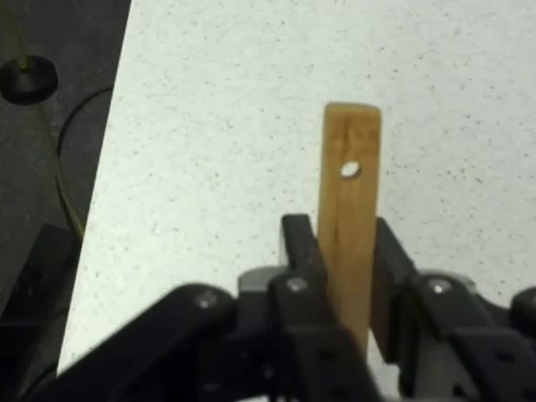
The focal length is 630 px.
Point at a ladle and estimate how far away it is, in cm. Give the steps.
Location: (350, 141)
Edges: (317, 227), (375, 230)
Apparent size = sqrt((375 - 317)^2 + (230 - 227)^2) = 58 px
Actual size ≈ 1.3 cm
Distance = focal length * actual size / apparent size = 630 * 1.3 / 58 = 14.1 cm
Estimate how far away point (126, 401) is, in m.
0.094
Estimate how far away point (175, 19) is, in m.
0.405
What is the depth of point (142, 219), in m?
0.356
